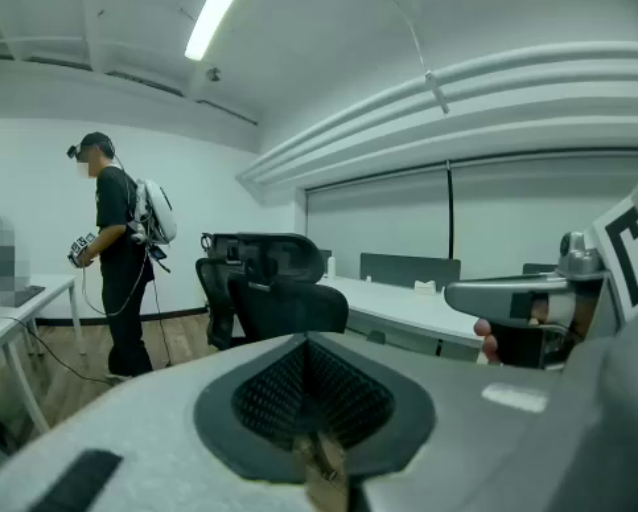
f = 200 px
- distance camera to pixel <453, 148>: 125.9 cm
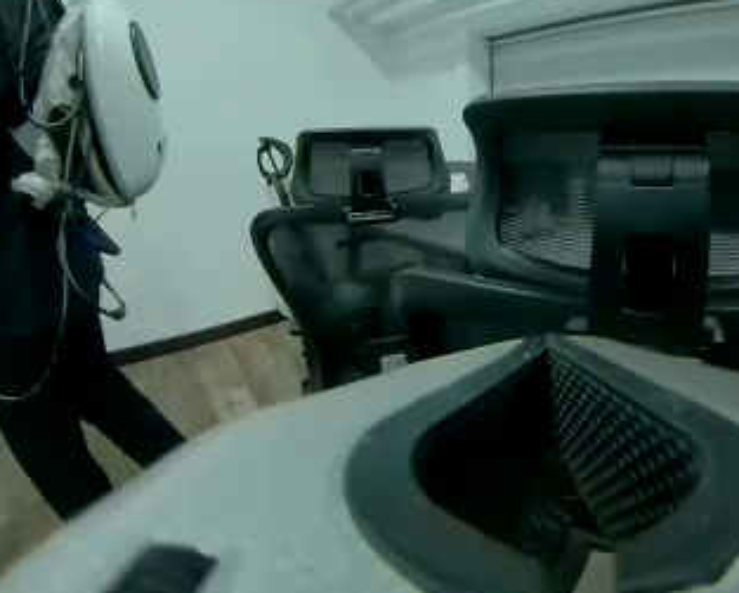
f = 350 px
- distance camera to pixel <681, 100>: 10.5 cm
